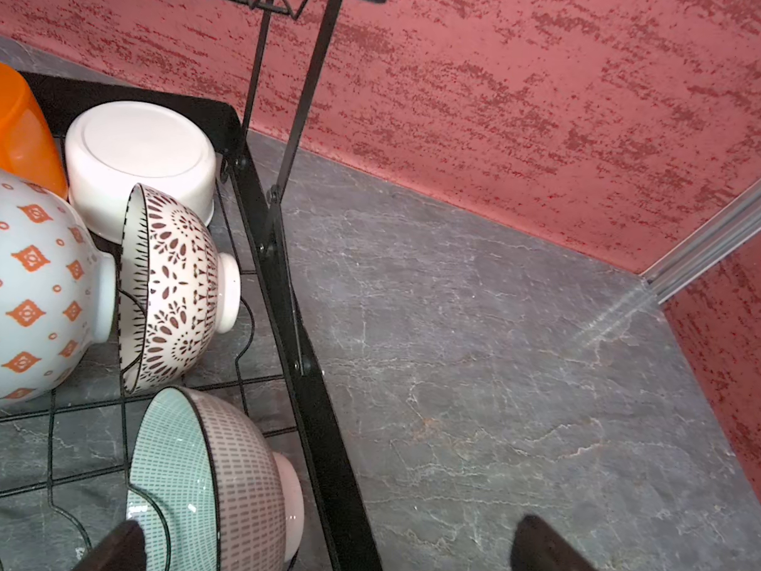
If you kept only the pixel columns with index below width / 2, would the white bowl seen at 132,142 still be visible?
yes

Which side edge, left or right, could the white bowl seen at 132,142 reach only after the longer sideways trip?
right

